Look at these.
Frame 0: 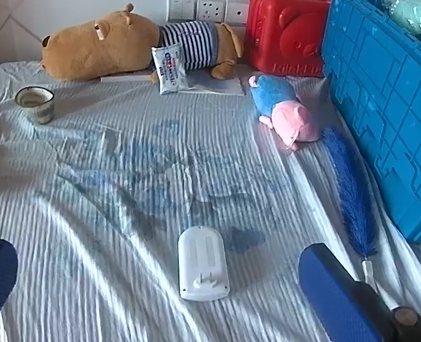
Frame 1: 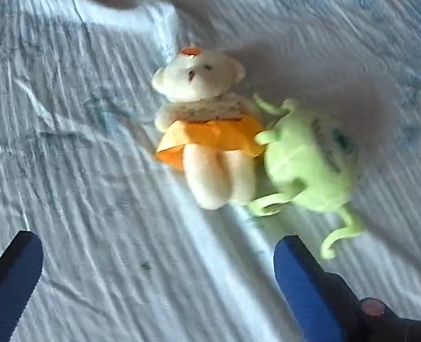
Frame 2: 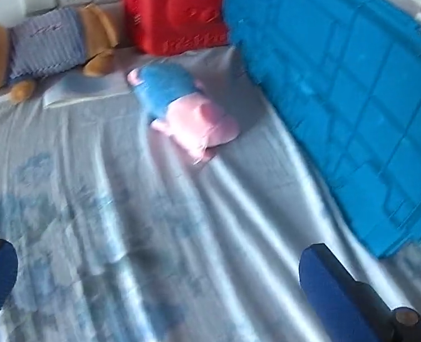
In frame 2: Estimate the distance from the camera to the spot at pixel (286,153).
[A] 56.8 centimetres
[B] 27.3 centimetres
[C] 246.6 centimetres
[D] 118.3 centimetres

A

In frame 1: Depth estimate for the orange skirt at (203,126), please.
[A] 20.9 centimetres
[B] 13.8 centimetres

A

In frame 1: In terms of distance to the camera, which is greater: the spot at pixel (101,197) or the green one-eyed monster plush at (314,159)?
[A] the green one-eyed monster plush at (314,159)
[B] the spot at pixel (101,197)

B

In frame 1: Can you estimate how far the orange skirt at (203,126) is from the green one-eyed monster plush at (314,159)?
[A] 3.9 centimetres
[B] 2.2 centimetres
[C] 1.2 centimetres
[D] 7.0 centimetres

D

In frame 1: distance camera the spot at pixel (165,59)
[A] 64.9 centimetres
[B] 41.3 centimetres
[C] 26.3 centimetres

C

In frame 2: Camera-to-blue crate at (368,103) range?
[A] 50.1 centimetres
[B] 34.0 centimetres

B

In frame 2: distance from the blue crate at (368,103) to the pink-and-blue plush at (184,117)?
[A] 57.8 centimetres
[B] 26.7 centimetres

B

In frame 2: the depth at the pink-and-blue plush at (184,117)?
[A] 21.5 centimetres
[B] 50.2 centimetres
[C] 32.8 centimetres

B

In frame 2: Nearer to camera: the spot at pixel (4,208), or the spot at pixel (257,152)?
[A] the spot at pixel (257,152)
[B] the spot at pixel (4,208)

B

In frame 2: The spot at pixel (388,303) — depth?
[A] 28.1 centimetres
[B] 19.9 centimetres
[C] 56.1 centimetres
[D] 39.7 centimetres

D

